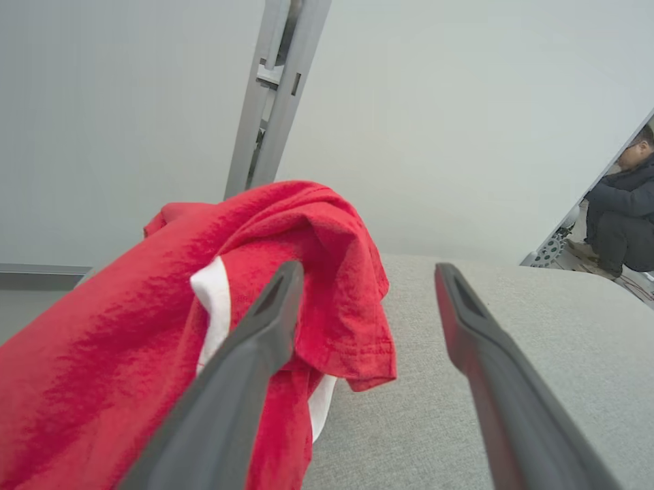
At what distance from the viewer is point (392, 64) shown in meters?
0.566

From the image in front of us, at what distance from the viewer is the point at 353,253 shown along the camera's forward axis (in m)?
0.171

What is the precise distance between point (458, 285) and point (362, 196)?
646 millimetres

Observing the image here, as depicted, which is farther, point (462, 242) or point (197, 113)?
point (462, 242)

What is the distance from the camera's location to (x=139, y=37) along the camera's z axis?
449mm

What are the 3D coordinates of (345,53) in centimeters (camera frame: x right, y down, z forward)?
(3.1, -31.1, 53.5)

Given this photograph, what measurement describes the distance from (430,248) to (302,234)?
2.581ft

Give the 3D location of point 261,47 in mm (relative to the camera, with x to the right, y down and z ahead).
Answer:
(-97, -293, 500)

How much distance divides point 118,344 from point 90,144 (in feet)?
1.499

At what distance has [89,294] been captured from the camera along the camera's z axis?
0.597 ft

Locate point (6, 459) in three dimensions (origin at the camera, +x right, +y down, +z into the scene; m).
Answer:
(-0.153, 0.102, 0.162)

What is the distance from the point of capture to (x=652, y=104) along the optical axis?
82.3 cm

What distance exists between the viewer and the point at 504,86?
656mm

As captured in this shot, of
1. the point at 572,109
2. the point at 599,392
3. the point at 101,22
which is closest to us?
the point at 599,392

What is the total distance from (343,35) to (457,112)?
0.290 meters

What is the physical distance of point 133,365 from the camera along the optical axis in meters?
0.179

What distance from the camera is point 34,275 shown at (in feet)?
2.165

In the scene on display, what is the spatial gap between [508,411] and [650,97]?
1.227 metres

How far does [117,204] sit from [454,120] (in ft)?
2.135

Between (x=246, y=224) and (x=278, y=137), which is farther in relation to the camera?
(x=278, y=137)

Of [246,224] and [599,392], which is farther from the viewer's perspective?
[599,392]

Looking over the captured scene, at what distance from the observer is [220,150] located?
57.7cm

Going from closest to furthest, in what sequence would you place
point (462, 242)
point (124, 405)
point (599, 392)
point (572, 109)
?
point (124, 405), point (599, 392), point (572, 109), point (462, 242)
